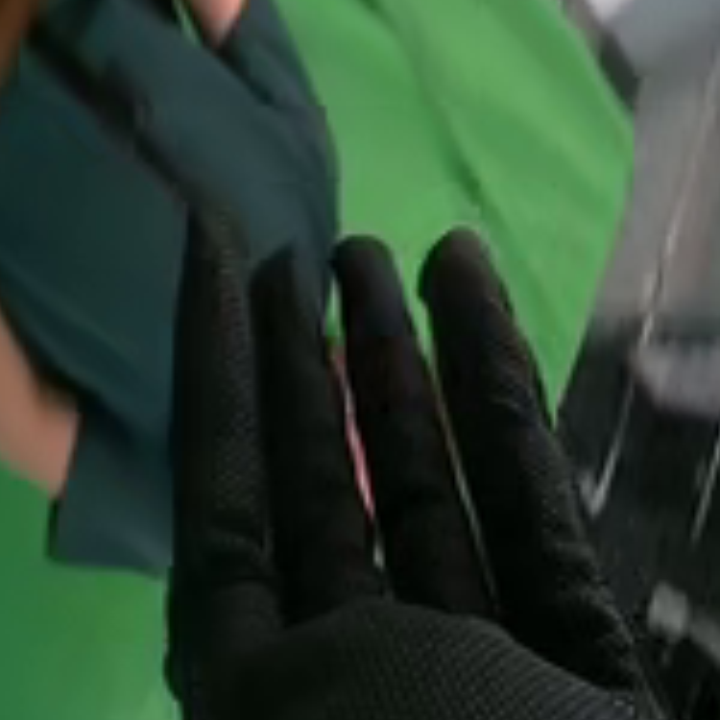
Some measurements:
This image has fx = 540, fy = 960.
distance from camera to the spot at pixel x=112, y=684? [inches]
Looks like 48.1 in.
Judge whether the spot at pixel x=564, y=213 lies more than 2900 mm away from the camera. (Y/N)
N
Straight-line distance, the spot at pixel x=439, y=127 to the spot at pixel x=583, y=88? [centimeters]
Estimated: 51.8 cm.
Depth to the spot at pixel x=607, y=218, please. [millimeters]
Estimated at 1608 mm.
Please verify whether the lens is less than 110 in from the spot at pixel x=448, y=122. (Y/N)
Y
